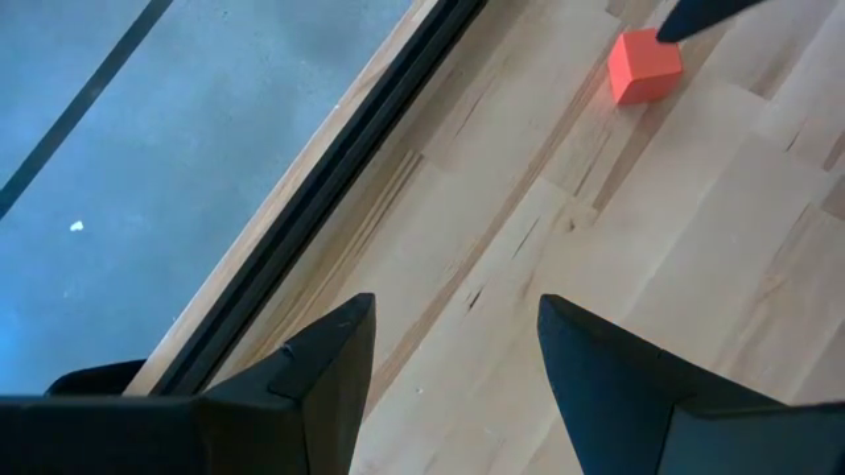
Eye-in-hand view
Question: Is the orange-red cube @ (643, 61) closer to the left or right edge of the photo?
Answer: Right.

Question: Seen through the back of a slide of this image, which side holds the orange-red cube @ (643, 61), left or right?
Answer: Left.

